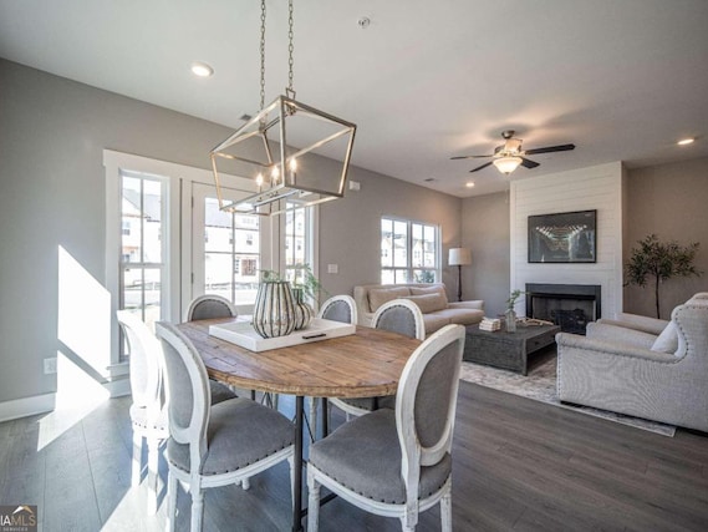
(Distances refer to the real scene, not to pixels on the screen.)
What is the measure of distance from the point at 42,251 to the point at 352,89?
2.95 metres

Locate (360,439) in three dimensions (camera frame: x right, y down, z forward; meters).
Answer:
(0.03, 0.69, 1.34)

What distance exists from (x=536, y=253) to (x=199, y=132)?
5396 mm

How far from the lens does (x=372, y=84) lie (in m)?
2.92

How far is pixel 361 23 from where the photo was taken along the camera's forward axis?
217cm

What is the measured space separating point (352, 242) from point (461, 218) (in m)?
3.40

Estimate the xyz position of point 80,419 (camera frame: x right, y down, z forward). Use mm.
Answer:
(-2120, 1185, 2609)

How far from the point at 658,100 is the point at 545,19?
6.33 ft

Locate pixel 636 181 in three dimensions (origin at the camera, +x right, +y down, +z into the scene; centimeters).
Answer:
(449, -135, 529)

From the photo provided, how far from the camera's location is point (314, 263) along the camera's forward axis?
466cm

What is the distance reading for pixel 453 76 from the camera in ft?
9.18

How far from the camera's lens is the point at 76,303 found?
2.91 m

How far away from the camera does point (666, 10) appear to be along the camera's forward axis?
205 centimetres

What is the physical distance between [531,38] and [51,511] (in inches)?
154

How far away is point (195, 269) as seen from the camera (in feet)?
11.7

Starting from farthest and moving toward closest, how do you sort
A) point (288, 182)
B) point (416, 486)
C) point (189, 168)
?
point (189, 168) > point (288, 182) > point (416, 486)

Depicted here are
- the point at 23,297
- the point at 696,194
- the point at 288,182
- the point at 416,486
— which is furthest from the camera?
the point at 696,194

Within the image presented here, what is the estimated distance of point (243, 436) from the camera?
1.37 metres

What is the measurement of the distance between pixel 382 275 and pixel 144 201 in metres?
3.74

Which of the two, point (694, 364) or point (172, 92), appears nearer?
point (694, 364)

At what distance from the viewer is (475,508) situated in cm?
164

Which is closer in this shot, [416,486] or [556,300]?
[416,486]

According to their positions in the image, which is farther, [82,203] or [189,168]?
[189,168]
